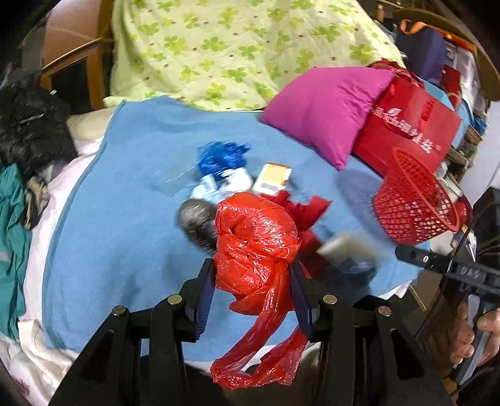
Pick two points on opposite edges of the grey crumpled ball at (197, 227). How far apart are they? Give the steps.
True span ≈ 6.8 cm
Opposite edges: (197, 199), (197, 246)
Span in the image = 246 − 199 = 47 px
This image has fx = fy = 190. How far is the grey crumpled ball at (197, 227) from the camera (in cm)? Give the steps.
Distance = focal length × true span ÷ span in the image = 190 × 6.8 ÷ 47 = 27.5 cm
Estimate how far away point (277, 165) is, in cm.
34.2
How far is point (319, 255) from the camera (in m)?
0.251
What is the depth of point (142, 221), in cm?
29.0
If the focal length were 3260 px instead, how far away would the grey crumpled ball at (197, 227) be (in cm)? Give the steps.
Distance = focal length × true span ÷ span in the image = 3260 × 6.8 ÷ 47 = 471.7 cm
